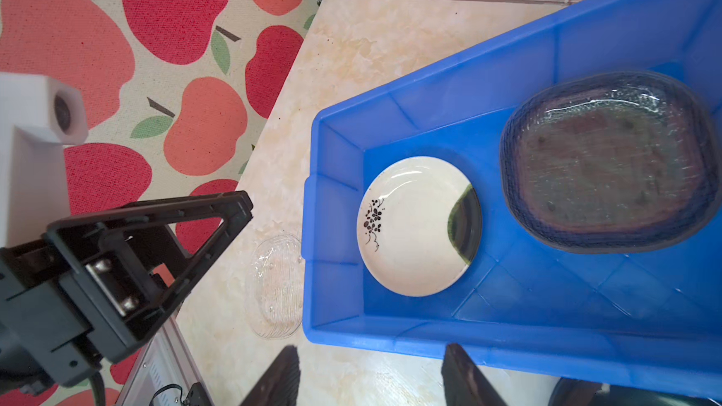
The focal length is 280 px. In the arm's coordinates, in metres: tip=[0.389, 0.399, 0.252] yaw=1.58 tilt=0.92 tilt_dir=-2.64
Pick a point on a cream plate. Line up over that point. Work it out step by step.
Cream plate: pixel (419, 216)
Where the gripper would land: (486, 315)
Offset right in the picture ≈ -0.060 m
Offset up in the picture ≈ 0.105 m
Picture right, in the arm's axes = (cos(yaw), sin(yaw)) = (cos(1.58), sin(1.58)) = (-0.009, 1.000)
Picture up, in the arm's axes = (-sin(yaw), cos(yaw)) = (-1.000, -0.009)
Move = offset right × picture right + offset up × picture up = -0.060 × (-0.009, 1.000) + 0.105 × (-1.000, -0.009) = (-0.104, -0.061) m
Goal = tip + move = (0.389, 0.399) + (-0.104, -0.061) = (0.285, 0.338) m
Length of the move = √((-0.104)² + (-0.061)²) = 0.121 m
Already lined up (within 0.02 m)? 0.121 ≥ 0.02, so no
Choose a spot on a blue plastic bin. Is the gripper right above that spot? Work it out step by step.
Blue plastic bin: pixel (651, 320)
Where the gripper would land: (486, 315)
Offset right in the picture ≈ 0.124 m
Offset up in the picture ≈ 0.001 m
Picture right, in the arm's axes = (cos(yaw), sin(yaw)) = (cos(1.58), sin(1.58)) = (-0.009, 1.000)
Picture up, in the arm's axes = (-sin(yaw), cos(yaw)) = (-1.000, -0.009)
Move = offset right × picture right + offset up × picture up = 0.124 × (-0.009, 1.000) + 0.001 × (-1.000, -0.009) = (-0.002, 0.124) m
Goal = tip + move = (0.389, 0.399) + (-0.002, 0.124) = (0.387, 0.523) m
Length of the move = √((-0.002)² + 0.124²) = 0.124 m
Lined up (within 0.02 m)? 0.124 ≥ 0.02, so no
